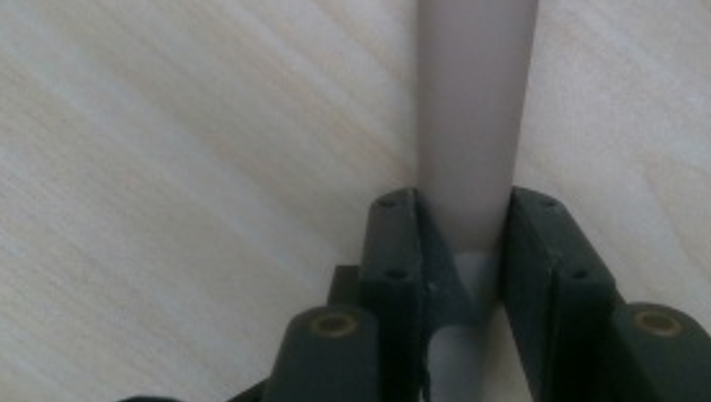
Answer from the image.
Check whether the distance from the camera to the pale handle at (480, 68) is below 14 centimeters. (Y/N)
Y
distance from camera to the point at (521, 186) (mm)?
111
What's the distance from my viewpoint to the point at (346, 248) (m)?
0.118
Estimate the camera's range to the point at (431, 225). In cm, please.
9.0
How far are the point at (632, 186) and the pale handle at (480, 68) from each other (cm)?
5.3
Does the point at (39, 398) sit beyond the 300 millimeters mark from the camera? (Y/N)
N
